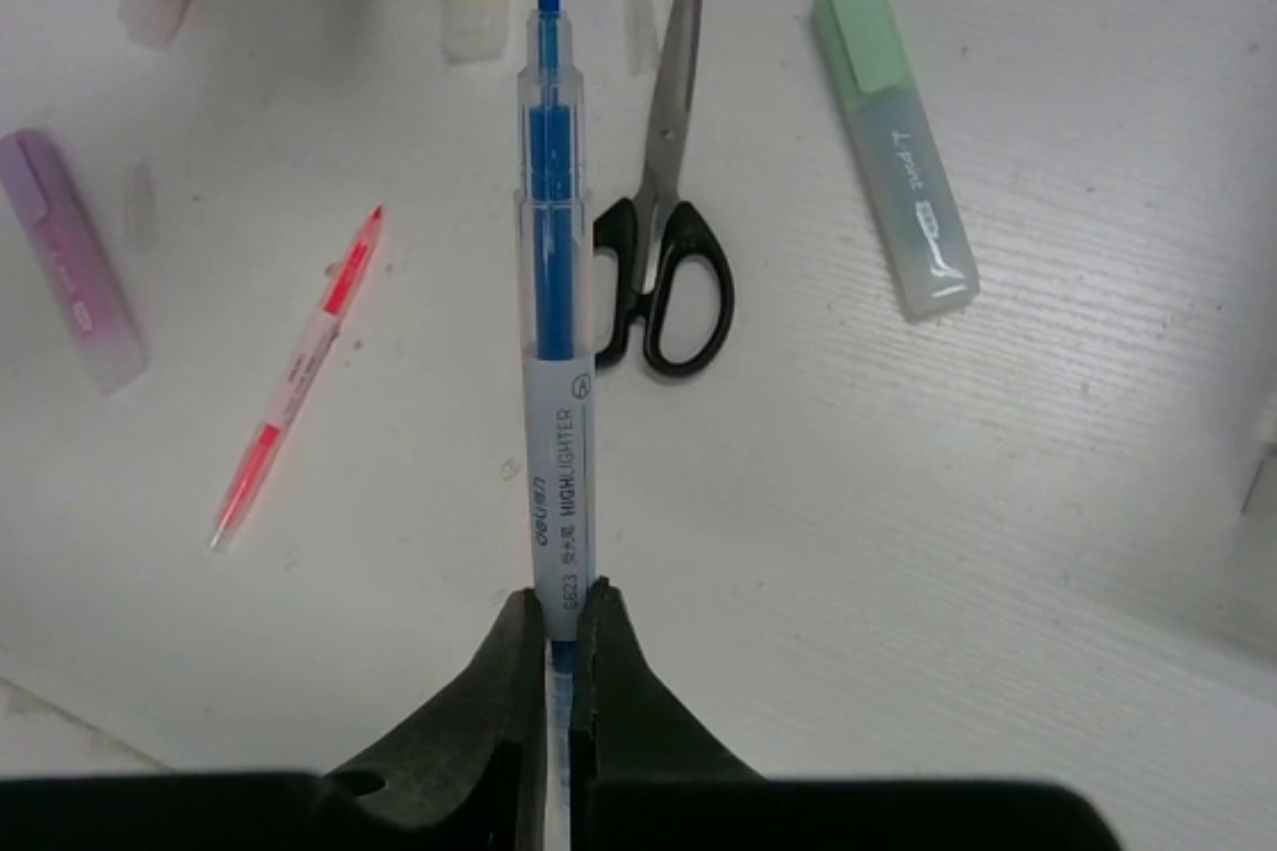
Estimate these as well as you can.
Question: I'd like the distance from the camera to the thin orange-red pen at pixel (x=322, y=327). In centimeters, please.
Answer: 34.3 cm

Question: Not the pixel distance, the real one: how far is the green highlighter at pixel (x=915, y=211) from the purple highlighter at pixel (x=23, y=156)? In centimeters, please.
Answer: 35.2 cm

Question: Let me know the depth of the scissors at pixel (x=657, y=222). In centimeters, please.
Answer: 31.8 cm

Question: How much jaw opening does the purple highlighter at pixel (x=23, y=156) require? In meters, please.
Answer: 0.024 m

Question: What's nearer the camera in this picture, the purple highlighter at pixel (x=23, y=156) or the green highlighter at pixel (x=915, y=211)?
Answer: the green highlighter

